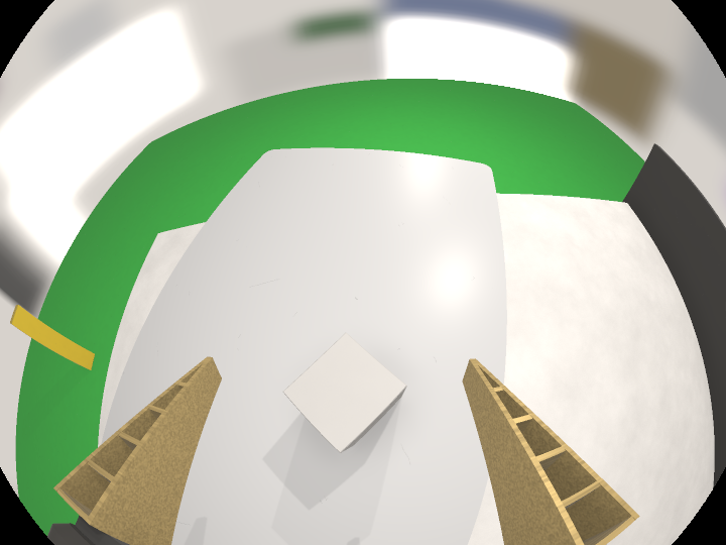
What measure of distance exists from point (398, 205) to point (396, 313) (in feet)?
0.50

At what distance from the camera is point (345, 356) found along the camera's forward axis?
157 mm

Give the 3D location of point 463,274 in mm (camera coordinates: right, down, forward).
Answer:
(106, 2, 256)

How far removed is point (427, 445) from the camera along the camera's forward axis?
0.555ft

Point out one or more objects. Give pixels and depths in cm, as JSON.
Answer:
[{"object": "block", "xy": [345, 393], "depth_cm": 14.4}]

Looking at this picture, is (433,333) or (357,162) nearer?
(433,333)

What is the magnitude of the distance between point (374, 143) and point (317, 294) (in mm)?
2074

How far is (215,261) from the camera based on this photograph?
0.983ft

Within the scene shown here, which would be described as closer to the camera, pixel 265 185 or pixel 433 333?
pixel 433 333

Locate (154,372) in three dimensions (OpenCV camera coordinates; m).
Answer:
(-0.246, 0.118, 0.216)

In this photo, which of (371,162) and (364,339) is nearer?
(364,339)

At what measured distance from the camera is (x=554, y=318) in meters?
0.22

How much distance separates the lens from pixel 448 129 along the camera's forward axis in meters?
2.10

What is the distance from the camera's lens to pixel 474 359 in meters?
0.09

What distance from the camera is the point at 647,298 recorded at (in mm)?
201

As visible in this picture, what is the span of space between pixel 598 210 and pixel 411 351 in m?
0.41

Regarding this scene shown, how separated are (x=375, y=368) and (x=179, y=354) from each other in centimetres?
23.1

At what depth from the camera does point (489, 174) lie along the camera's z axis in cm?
35.2
